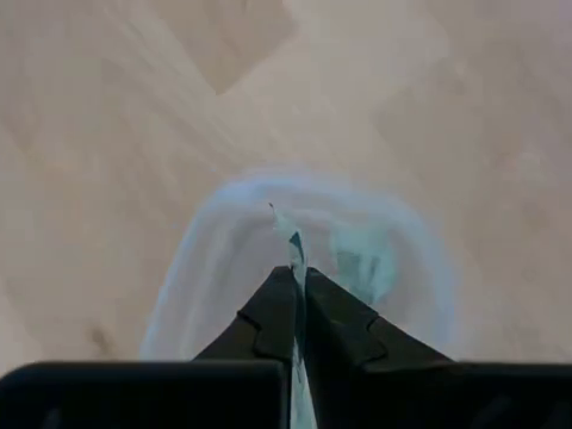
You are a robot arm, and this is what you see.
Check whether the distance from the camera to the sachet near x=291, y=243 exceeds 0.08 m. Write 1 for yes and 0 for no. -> 1
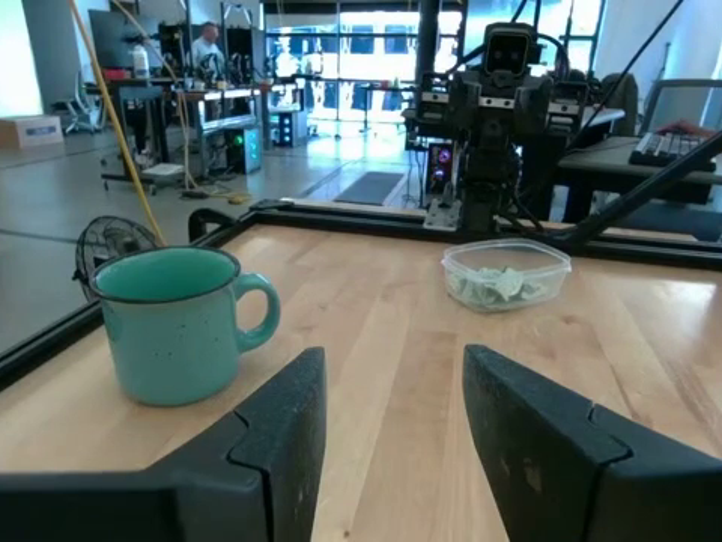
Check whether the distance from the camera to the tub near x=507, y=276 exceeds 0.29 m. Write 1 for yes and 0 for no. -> 1
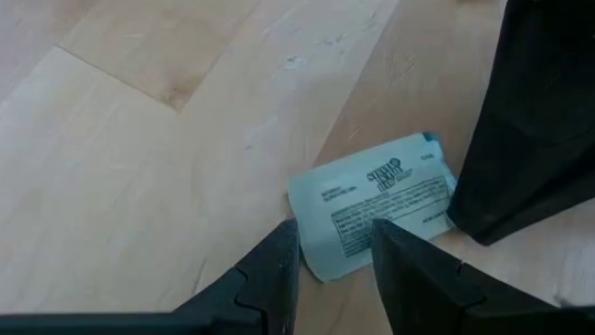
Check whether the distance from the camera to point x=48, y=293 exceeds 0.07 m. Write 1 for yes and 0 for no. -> 1
